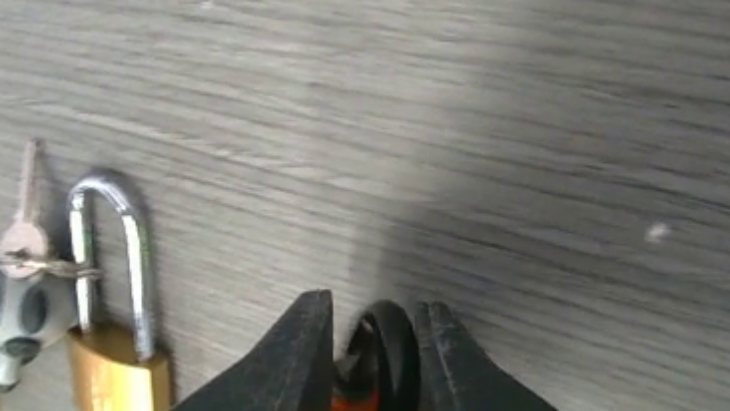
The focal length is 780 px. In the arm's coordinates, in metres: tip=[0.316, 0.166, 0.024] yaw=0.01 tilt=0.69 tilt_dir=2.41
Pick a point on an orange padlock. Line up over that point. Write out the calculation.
Orange padlock: pixel (377, 372)
Spot straight below the gripper: (369, 321)
Offset right in the picture ≈ 0.007 m
Offset up in the picture ≈ -0.003 m
Picture right, in the arm's axes = (cos(yaw), sin(yaw)) = (cos(0.01), sin(0.01)) = (1.000, 0.010)
Picture up, in the arm's axes = (-sin(yaw), cos(yaw)) = (-0.010, 1.000)
Move = offset right · picture right + offset up · picture up = 0.007 · (1.000, 0.010) + (-0.003) · (-0.010, 1.000) = (0.007, -0.003) m
Target = tip + move = (0.316, 0.166) + (0.007, -0.003) = (0.323, 0.163) m
Length of the move = √(0.007² + (-0.003)²) = 0.008 m
Already lined up (within 0.02 m)? 0.008 < 0.02, so yes
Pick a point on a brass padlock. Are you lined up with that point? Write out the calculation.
Brass padlock: pixel (116, 366)
Spot straight below the gripper: (369, 321)
Offset right in the picture ≈ -0.073 m
Offset up in the picture ≈ -0.035 m
Picture right, in the arm's axes = (cos(yaw), sin(yaw)) = (cos(0.01), sin(0.01)) = (1.000, 0.010)
Picture up, in the arm's axes = (-sin(yaw), cos(yaw)) = (-0.010, 1.000)
Move = offset right · picture right + offset up · picture up = -0.073 · (1.000, 0.010) + (-0.035) · (-0.010, 1.000) = (-0.073, -0.036) m
Target = tip + move = (0.316, 0.166) + (-0.073, -0.036) = (0.243, 0.130) m
Length of the move = √((-0.073)² + (-0.036)²) = 0.081 m
Lined up (within 0.02 m)? 0.081 ≥ 0.02, so no
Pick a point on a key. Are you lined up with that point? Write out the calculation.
Key: pixel (24, 246)
Spot straight below the gripper: (369, 321)
Offset right in the picture ≈ -0.095 m
Offset up in the picture ≈ -0.006 m, after correcting for the viewing angle (in raw pixels, the point is above the landing spot)
Picture right, in the arm's axes = (cos(yaw), sin(yaw)) = (cos(0.01), sin(0.01)) = (1.000, 0.010)
Picture up, in the arm's axes = (-sin(yaw), cos(yaw)) = (-0.010, 1.000)
Move = offset right · picture right + offset up · picture up = -0.095 · (1.000, 0.010) + (-0.006) · (-0.010, 1.000) = (-0.095, -0.007) m
Target = tip + move = (0.316, 0.166) + (-0.095, -0.007) = (0.221, 0.159) m
Length of the move = √((-0.095)² + (-0.007)²) = 0.095 m
Lined up (within 0.02 m)? 0.095 ≥ 0.02, so no
